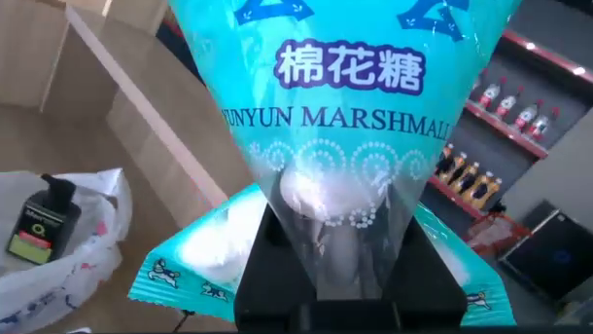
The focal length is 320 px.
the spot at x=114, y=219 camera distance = 0.48 meters.
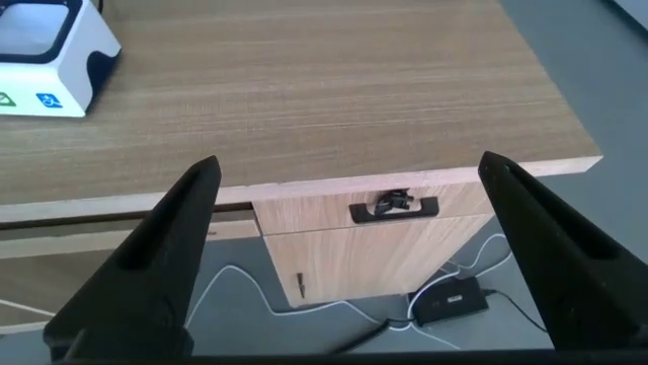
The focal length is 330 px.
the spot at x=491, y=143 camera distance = 0.36 meters.
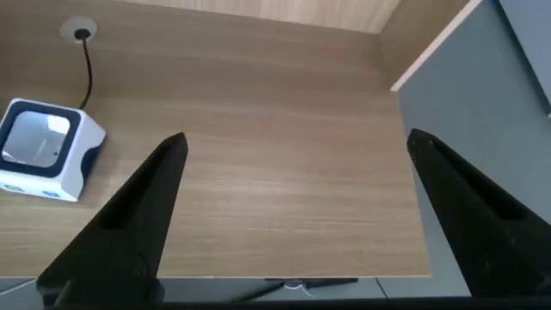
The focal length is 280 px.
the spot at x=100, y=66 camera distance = 0.48 meters.
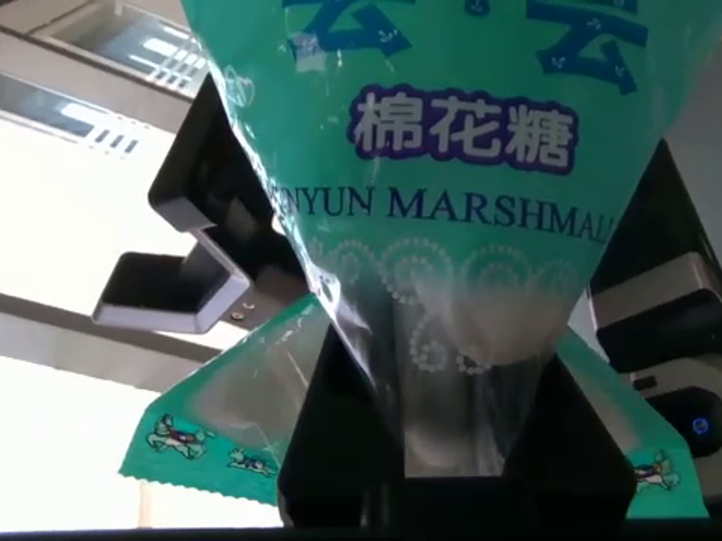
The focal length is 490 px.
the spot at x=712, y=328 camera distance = 0.27 meters.
